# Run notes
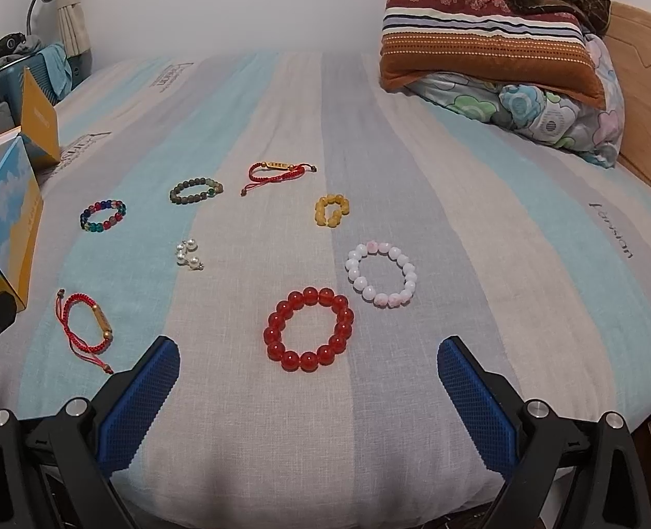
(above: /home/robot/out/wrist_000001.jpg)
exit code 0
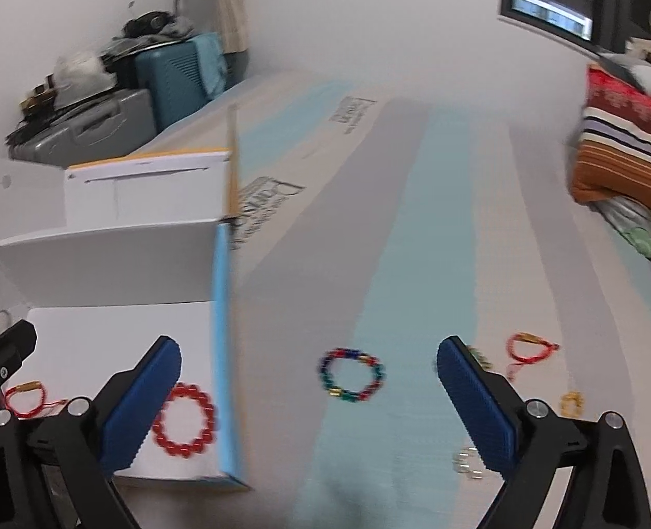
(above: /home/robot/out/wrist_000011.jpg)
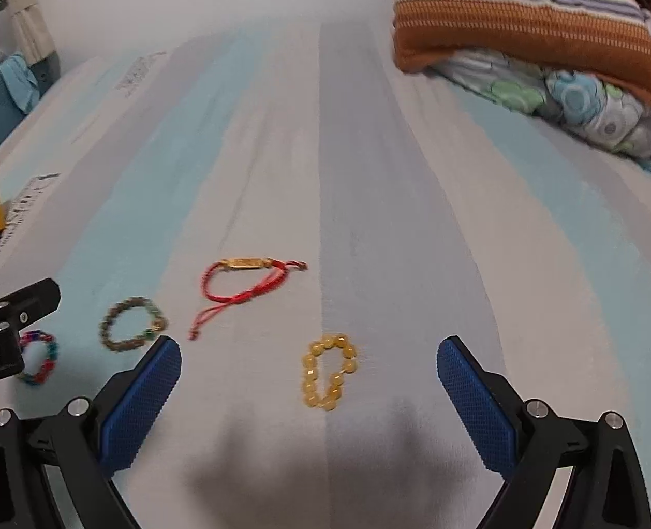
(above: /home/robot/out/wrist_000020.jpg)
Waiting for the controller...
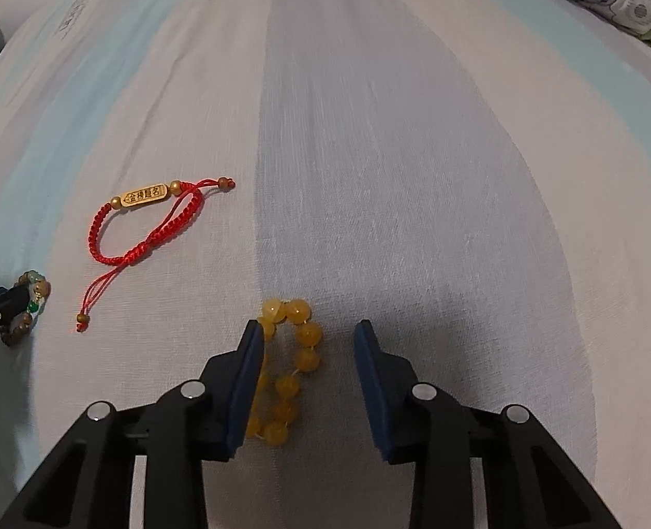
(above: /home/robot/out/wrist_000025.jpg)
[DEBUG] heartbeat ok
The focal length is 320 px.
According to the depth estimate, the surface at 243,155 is 16.6 centimetres from the camera.
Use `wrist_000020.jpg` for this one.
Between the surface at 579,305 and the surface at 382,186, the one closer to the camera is the surface at 579,305.
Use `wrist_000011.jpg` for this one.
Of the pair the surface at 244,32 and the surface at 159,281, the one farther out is the surface at 244,32.
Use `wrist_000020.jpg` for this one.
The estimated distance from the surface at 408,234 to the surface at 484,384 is 23.8 centimetres.
